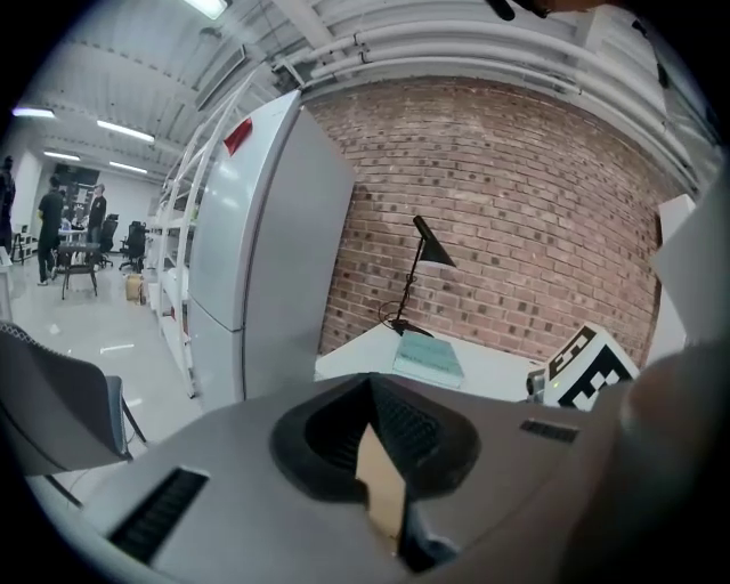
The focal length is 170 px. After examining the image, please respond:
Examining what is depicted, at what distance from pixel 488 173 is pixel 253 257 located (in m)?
1.111

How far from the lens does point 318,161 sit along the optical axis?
0.585 meters

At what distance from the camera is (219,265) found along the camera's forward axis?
0.459 m

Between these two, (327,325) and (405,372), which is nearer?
(405,372)

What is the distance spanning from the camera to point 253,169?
401 millimetres

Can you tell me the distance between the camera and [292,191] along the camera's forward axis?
0.530 m

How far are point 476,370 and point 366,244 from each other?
76.6 cm

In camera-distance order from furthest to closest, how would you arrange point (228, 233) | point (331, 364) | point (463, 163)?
point (463, 163) → point (228, 233) → point (331, 364)

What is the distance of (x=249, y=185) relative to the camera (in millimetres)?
405

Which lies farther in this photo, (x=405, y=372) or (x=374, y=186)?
(x=374, y=186)

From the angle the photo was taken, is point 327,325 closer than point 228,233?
No

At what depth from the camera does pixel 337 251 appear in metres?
0.911

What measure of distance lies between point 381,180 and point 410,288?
24.80 inches

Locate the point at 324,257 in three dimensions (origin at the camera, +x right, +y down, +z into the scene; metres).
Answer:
(-0.206, -0.168, 0.819)

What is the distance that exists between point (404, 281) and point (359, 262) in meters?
0.266

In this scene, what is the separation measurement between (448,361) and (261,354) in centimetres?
65.1

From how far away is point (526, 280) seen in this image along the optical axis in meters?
0.635

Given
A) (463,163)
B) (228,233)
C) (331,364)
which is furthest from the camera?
(463,163)

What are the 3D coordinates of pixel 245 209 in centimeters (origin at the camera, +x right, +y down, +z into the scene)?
(-34.7, -23.6, 40.7)

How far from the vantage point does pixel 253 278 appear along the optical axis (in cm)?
49.2

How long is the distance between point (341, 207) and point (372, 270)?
0.373 metres

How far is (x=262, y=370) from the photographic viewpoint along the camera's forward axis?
0.605 metres

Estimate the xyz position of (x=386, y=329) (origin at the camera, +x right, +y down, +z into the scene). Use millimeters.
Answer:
(79, 153, 684)
